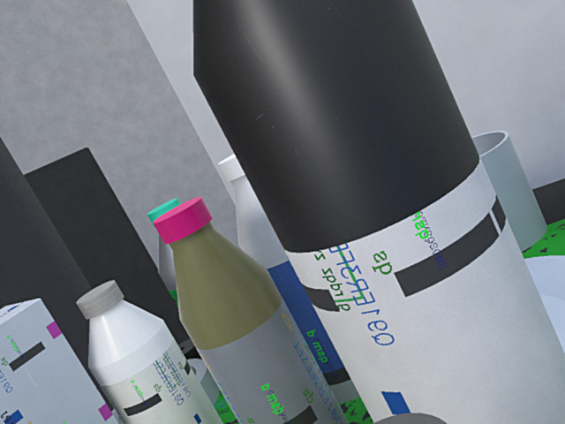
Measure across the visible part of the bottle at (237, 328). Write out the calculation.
Actual size ≈ 5.4 cm
Edges: (197, 350), (284, 303)
Size in the image = √((284 − 197)² + (350 − 303)²) = 99 px
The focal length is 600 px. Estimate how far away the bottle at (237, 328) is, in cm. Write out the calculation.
Distance from the camera = focal length × actual size ÷ size in the image = 600 × 5.4 ÷ 99 = 32.7 cm
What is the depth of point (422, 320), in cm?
21.5
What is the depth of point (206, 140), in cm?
88.2
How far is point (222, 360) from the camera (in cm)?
32.0
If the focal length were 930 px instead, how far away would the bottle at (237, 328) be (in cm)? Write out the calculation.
Distance from the camera = focal length × actual size ÷ size in the image = 930 × 5.4 ÷ 99 = 50.7 cm
